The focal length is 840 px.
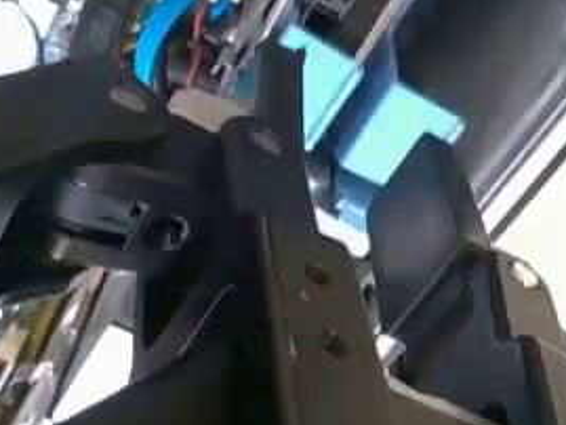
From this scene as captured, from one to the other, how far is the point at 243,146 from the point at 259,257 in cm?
2.5

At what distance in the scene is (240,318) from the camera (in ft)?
0.299

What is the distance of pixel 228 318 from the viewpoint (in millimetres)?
94

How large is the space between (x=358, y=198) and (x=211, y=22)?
0.101 m

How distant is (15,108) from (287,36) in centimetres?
10.5

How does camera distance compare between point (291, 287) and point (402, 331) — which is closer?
point (291, 287)

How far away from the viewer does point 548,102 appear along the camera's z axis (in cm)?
20.5

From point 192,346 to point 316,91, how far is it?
0.368 feet

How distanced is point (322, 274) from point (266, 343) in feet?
0.049

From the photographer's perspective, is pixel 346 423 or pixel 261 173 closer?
pixel 346 423

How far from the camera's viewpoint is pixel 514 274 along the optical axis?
0.120 m

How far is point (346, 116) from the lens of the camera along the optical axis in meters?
0.220

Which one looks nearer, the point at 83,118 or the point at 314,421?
the point at 314,421

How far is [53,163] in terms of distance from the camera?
0.317 feet

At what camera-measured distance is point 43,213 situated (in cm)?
10.5

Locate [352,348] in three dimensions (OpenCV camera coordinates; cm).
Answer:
(0.7, 1.4, 8.6)

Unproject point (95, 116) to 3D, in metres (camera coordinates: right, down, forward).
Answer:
(-0.023, -0.012, 0.105)

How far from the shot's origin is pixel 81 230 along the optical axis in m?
0.107

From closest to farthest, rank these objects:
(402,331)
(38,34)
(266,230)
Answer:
(266,230) → (402,331) → (38,34)

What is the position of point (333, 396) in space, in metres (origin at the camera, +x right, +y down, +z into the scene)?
(0.005, 0.017, 0.079)

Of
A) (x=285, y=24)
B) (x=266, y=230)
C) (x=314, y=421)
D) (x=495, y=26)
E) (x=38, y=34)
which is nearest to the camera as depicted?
(x=314, y=421)

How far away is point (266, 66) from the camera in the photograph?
0.148 m

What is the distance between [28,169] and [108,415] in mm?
31
